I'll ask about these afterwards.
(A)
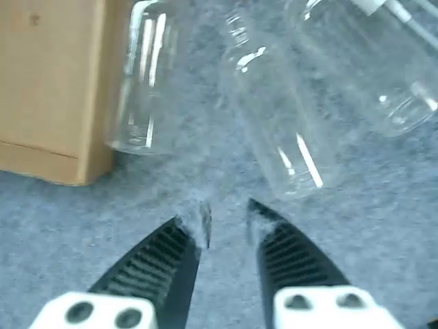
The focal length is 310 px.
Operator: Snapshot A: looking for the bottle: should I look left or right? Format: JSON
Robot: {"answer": "right"}
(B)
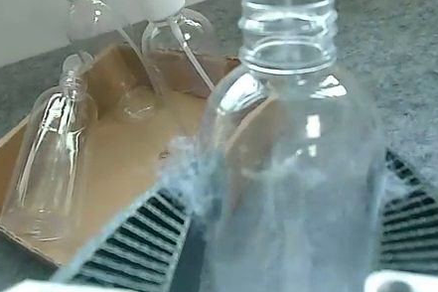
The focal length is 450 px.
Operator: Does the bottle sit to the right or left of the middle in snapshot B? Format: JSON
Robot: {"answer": "left"}
